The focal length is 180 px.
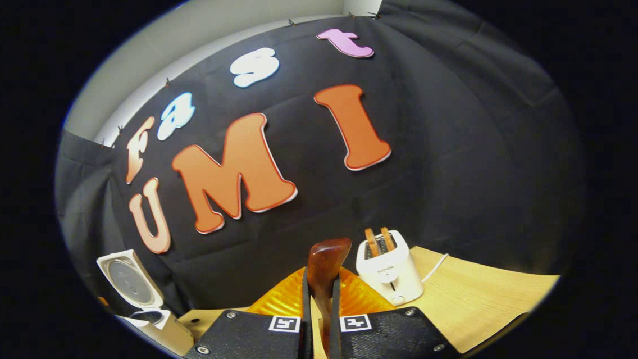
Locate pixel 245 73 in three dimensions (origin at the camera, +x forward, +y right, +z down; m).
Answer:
(0.510, -0.266, -0.448)

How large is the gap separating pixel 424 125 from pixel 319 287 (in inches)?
23.45

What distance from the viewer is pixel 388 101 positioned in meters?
0.501

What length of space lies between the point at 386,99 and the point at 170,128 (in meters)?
0.776

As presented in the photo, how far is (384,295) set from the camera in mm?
274

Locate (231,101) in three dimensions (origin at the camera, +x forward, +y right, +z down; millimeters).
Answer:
(481, -283, -289)

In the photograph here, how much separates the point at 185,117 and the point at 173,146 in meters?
0.134

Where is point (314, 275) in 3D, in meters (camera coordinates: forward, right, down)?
(0.101, -0.003, 0.071)

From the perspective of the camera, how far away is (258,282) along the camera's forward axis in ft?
1.453

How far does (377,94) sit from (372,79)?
0.254 feet

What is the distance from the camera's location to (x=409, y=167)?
0.488m

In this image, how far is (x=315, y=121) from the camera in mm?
471

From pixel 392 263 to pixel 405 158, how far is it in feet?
1.142

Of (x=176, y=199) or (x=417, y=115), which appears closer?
(x=176, y=199)

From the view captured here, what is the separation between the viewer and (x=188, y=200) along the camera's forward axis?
42.4 centimetres

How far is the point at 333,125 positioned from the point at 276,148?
0.171 meters

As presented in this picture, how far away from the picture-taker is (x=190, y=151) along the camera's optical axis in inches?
17.20

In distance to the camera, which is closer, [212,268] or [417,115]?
[212,268]

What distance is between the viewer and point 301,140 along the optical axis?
46.2cm

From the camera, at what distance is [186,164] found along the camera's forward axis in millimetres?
431

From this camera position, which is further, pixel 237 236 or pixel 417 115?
pixel 417 115
